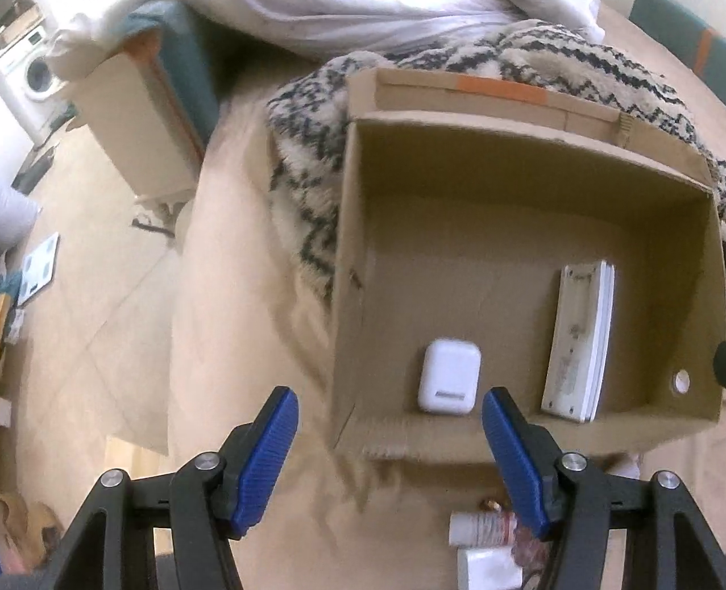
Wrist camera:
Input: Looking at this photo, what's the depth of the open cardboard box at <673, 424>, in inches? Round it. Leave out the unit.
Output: 7
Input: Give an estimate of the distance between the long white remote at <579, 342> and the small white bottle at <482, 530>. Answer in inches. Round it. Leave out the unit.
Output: 6
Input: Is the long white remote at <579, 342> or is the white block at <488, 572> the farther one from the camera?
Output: long white remote
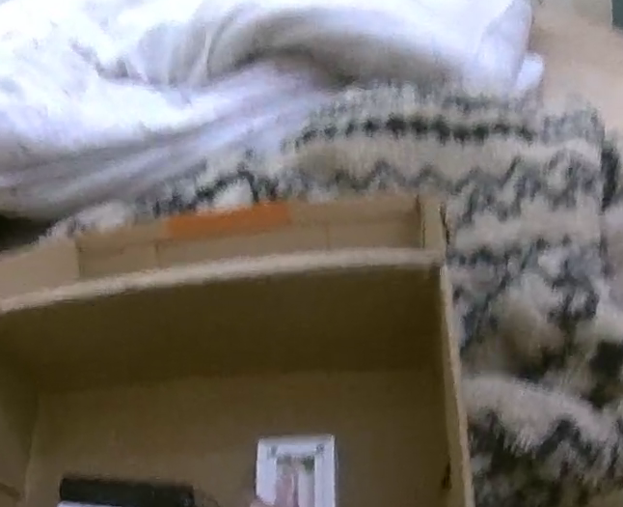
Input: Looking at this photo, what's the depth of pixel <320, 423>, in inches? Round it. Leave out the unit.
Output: 14
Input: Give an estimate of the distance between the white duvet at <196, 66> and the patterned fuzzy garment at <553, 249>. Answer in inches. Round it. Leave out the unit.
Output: 22
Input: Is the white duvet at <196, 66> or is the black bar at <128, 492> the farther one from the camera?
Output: white duvet
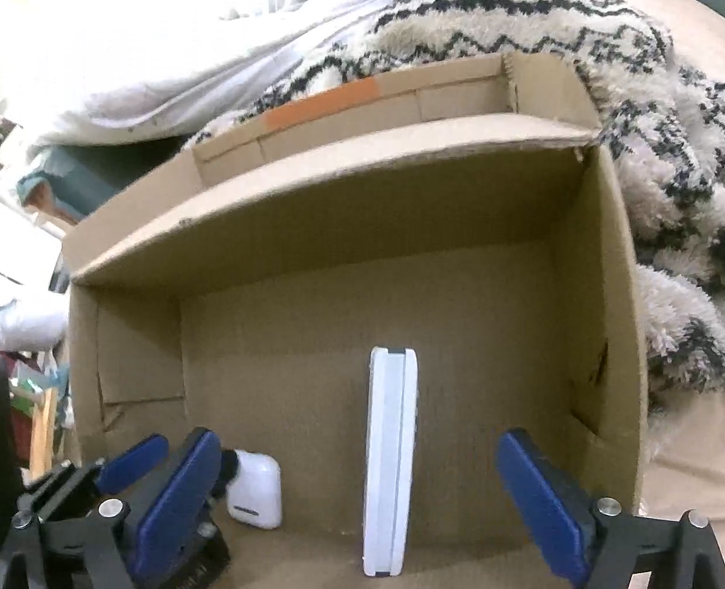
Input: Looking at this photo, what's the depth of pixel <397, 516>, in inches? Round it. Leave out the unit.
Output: 6
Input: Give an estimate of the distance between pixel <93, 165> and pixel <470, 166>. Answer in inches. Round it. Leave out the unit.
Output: 22
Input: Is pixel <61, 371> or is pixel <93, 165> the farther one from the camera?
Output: pixel <61, 371>
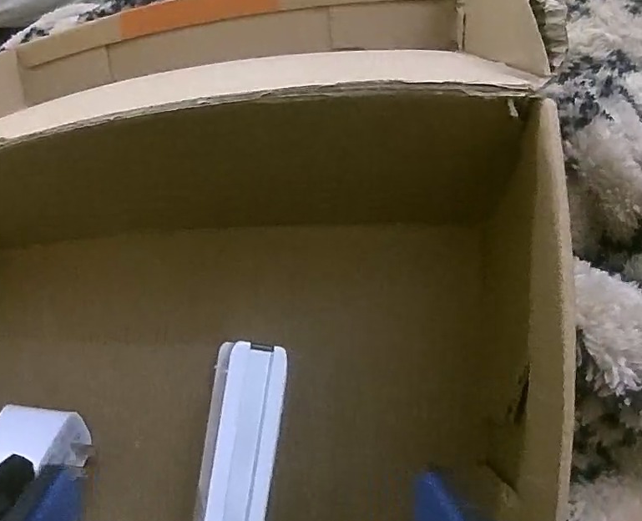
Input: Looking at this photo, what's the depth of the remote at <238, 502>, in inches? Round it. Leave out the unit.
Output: 6
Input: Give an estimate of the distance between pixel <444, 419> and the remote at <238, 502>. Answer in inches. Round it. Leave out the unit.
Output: 3
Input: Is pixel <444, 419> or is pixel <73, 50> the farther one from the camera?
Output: pixel <73, 50>
